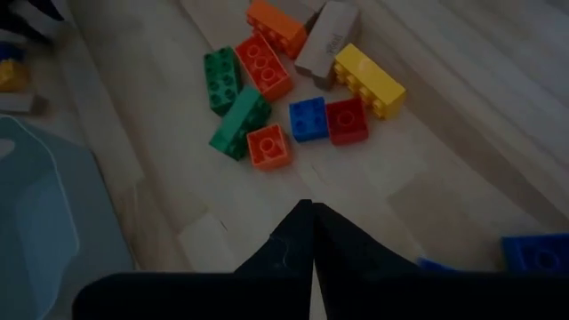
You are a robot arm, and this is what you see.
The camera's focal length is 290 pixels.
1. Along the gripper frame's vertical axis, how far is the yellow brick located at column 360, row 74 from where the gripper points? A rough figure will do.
The gripper should go 4 centimeters up.
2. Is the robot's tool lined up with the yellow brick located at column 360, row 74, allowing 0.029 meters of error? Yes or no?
No
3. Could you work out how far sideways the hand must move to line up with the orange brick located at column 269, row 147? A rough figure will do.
Just about 3 centimeters to the left.
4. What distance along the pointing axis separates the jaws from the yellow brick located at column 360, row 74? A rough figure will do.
About 15 centimeters, forward only.
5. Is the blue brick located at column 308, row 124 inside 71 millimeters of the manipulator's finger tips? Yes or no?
No
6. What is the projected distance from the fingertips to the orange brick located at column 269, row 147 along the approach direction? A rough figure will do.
Roughly 15 centimeters.
